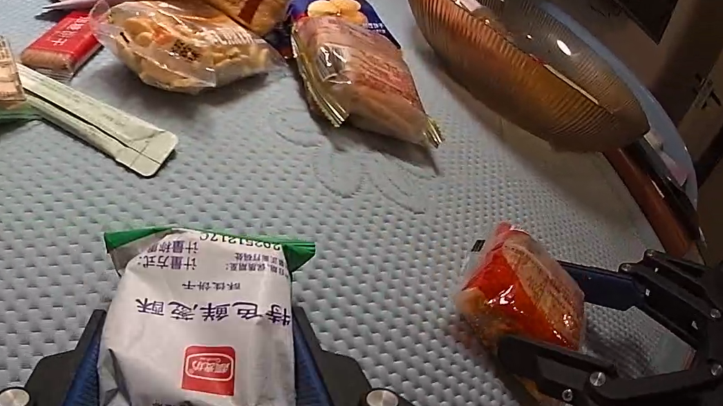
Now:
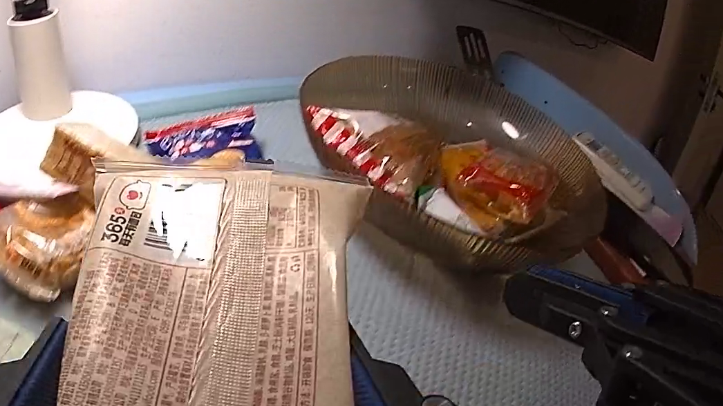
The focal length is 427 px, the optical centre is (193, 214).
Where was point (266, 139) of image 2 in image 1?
hidden
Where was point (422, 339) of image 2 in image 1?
[528, 188]
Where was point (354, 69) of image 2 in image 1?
out of view
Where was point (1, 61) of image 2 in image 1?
out of view
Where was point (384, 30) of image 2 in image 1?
out of view
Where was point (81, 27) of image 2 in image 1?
out of view
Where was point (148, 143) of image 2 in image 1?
out of view
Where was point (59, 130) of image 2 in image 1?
out of view
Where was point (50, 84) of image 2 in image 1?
out of view
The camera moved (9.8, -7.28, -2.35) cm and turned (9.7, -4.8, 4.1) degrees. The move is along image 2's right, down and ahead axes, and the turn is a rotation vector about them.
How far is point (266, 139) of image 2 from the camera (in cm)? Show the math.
Match in image 1: hidden, so can't triangulate
Depth by eye ≈ 37.6 cm
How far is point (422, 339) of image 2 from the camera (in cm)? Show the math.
Match in image 1: (528, 188)
Lens distortion: too large to triangulate
Depth by eye ≈ 22.0 cm
